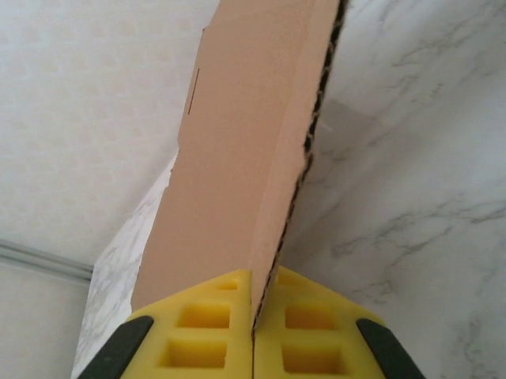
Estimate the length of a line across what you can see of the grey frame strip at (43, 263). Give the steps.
Real size: about 4.5 cm
Endpoints: (41, 272), (47, 253)
Size in pixels = sqrt((47 - 41)^2 + (272 - 253)^2) = 20 px
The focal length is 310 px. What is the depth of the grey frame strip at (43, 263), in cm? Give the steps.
Depth = focal length * real size / size in pixels = 310 * 4.5 / 20 = 69.8 cm
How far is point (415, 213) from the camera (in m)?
0.205
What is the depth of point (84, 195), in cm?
68.0
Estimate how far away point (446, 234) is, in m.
0.185
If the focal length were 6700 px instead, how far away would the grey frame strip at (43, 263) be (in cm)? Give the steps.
Depth = focal length * real size / size in pixels = 6700 * 4.5 / 20 = 1507.5 cm
